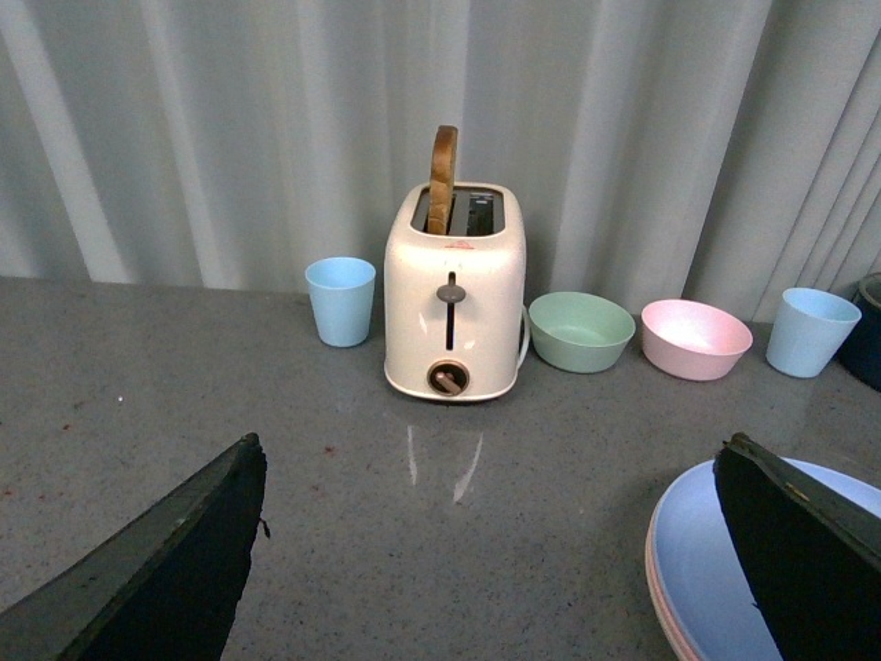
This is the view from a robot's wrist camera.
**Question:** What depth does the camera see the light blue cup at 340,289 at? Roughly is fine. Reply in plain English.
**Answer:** That's 0.58 m.

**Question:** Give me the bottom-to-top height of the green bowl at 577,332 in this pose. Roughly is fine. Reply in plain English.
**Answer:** I'd say 0.04 m.

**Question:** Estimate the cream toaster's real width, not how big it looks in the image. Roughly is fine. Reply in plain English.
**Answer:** Around 0.12 m across.

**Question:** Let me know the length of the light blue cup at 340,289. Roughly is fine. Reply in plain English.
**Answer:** My estimate is 0.11 m.

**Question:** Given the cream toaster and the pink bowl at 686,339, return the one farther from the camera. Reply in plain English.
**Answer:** The pink bowl is farther.

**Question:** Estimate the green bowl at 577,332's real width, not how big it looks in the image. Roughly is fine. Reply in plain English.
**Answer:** It measures about 0.11 m.

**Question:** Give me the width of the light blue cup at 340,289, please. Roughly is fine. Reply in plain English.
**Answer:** It's about 0.07 m across.

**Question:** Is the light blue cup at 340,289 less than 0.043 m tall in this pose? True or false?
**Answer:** false

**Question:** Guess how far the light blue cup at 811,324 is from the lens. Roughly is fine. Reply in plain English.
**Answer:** 0.58 m, roughly.

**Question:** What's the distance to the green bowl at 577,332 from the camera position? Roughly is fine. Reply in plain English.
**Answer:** Looks like 0.67 m.

